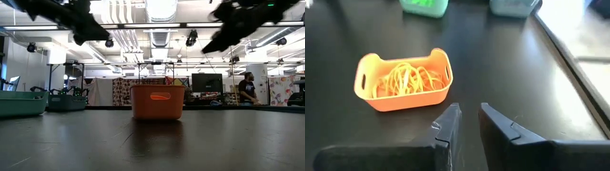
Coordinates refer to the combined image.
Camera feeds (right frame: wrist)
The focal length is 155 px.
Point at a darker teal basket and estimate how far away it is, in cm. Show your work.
Pixel: (512, 7)
Edges: (490, 9), (533, 9)
Apparent span = 533 − 490 = 43 px
Real span ≈ 14.7 cm
Distance = focal length × real span ÷ apparent span = 155 × 14.7 ÷ 43 = 53.0 cm
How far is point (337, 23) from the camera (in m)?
0.433
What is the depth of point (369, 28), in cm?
43.2
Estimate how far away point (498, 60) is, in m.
0.402
